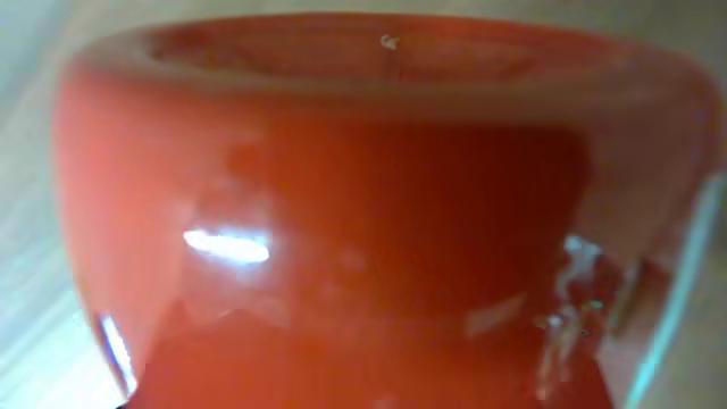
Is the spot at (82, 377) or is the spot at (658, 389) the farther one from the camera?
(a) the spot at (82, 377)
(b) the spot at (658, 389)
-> (a) the spot at (82, 377)
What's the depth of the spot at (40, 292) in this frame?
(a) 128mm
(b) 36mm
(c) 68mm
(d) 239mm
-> (d) 239mm
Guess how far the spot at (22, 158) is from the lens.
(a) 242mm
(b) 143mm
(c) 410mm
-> (a) 242mm
